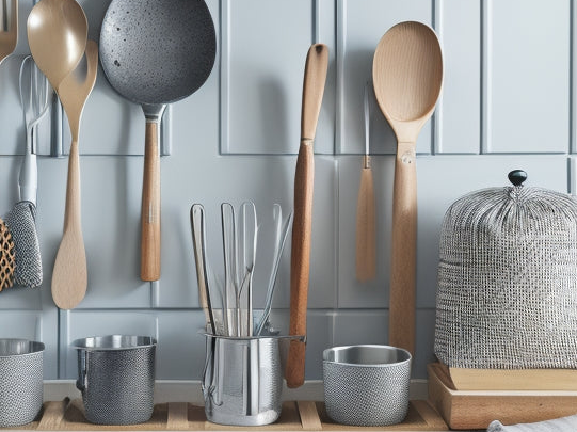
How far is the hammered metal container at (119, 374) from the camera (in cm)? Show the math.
Opposite edges: (114, 334), (114, 425)
Real size: about 11.1 cm
Size in pixels = 425 - 334 = 91 px
Focal length: about 910 px
Distance = focal length * real size / size in pixels = 910 * 11.1 / 91 = 111.0 cm
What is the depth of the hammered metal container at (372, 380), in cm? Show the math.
Opposite edges: (323, 385), (409, 385)
Real size: about 10.4 cm
Size in pixels = 409 - 323 = 86 px
Distance = focal length * real size / size in pixels = 910 * 10.4 / 86 = 110.0 cm
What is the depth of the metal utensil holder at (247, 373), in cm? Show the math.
Opposite edges: (205, 345), (304, 345)
Real size: about 12.0 cm
Size in pixels = 304 - 205 = 99 px
Distance = focal length * real size / size in pixels = 910 * 12.0 / 99 = 110.3 cm
